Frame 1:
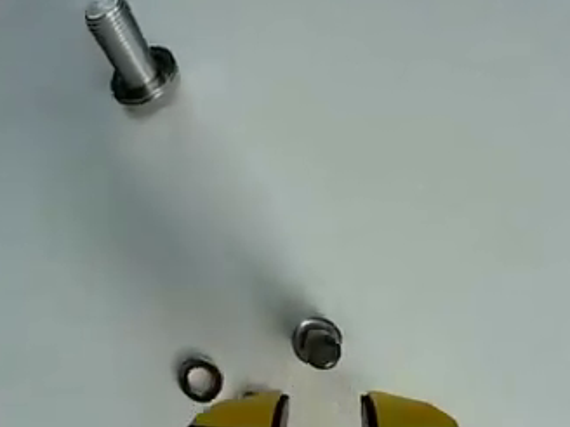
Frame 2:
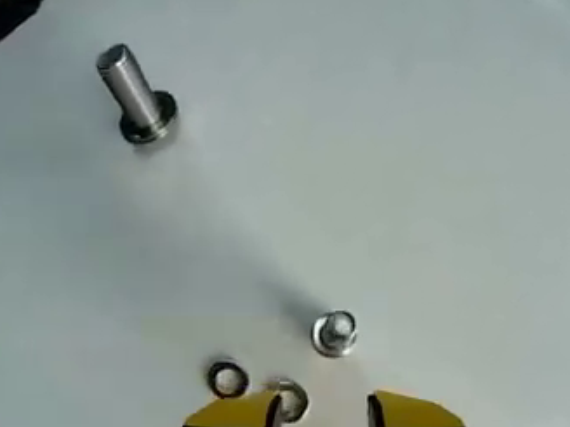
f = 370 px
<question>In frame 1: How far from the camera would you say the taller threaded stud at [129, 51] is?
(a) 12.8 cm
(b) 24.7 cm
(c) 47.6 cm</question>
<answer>(a) 12.8 cm</answer>
